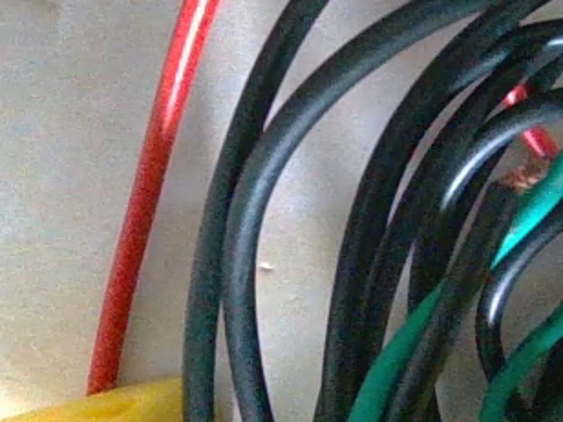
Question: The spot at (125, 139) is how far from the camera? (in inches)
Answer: approximately 3.4 in

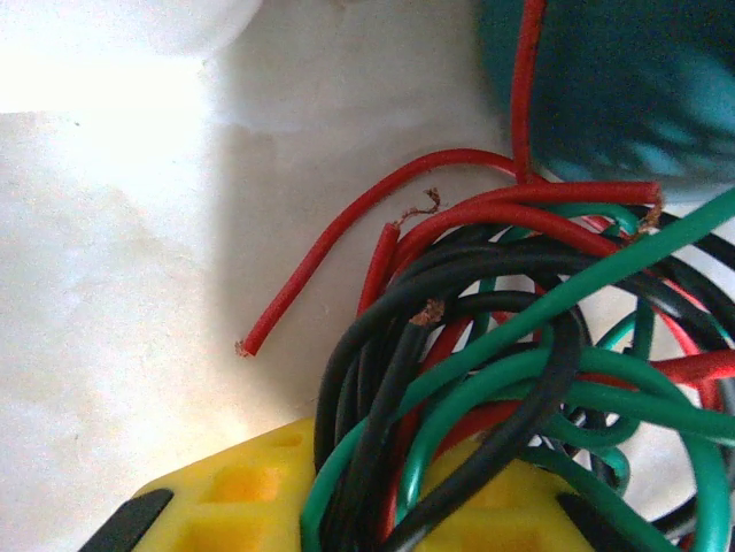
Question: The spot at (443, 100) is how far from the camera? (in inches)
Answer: approximately 4.2 in

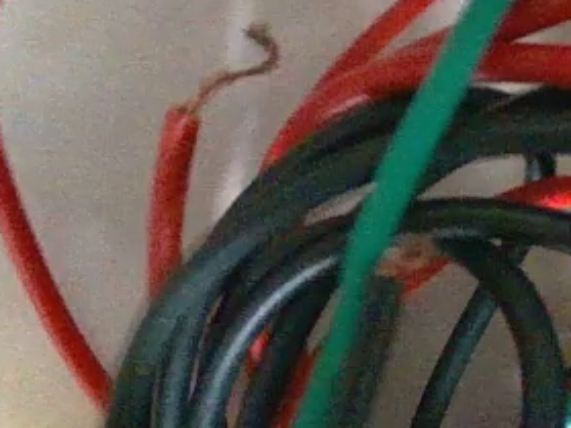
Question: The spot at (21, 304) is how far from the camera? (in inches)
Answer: approximately 3.8 in

